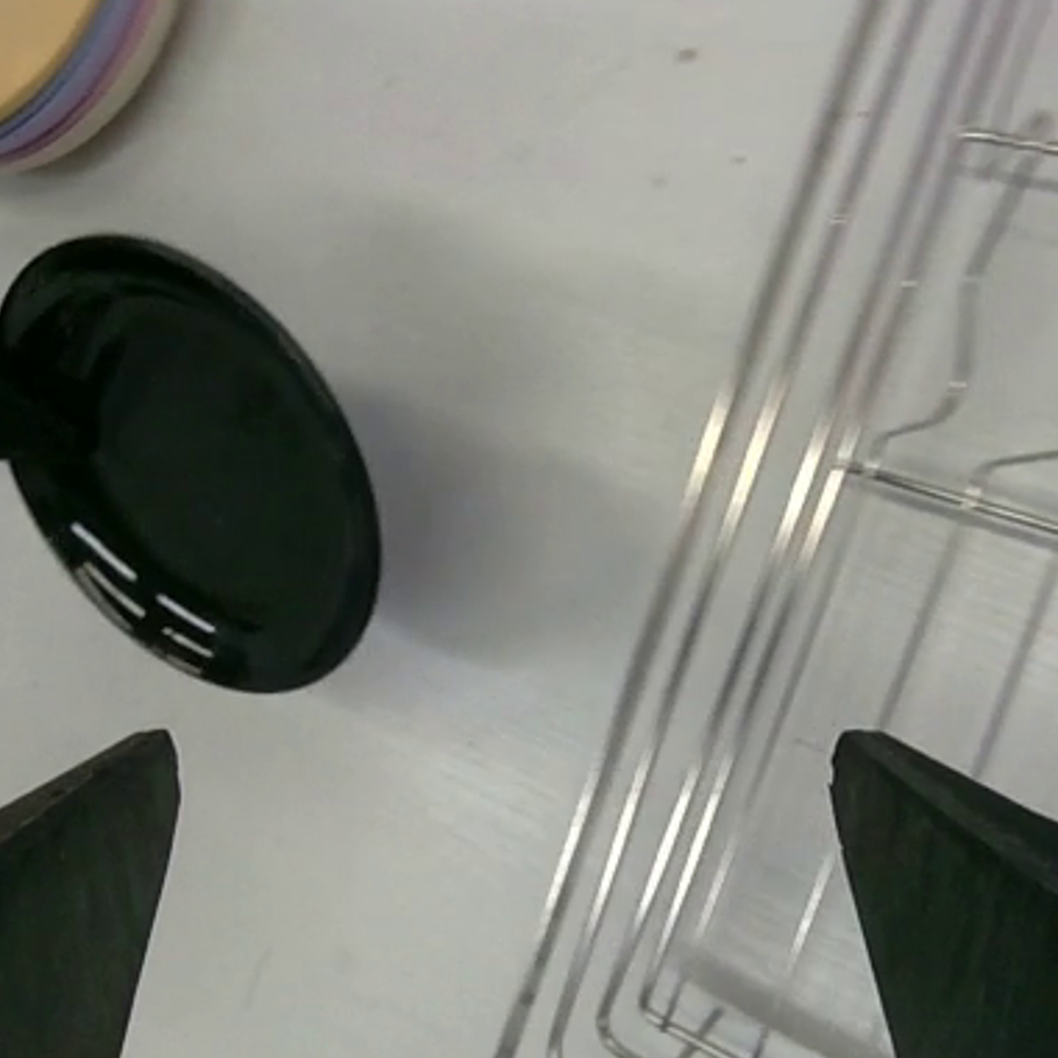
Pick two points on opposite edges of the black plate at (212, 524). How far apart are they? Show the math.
Real size: about 14.5 cm
Opposite edges: (47, 254), (325, 671)
Size in pixels = sqrt((325 - 47)^2 + (671 - 254)^2) = 501 px
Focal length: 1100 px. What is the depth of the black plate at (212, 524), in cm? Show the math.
Depth = focal length * real size / size in pixels = 1100 * 14.5 / 501 = 31.8 cm
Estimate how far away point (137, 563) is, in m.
0.368
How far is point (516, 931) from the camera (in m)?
0.407
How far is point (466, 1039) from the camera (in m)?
0.413
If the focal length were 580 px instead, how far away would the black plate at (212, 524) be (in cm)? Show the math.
Depth = focal length * real size / size in pixels = 580 * 14.5 / 501 = 16.8 cm
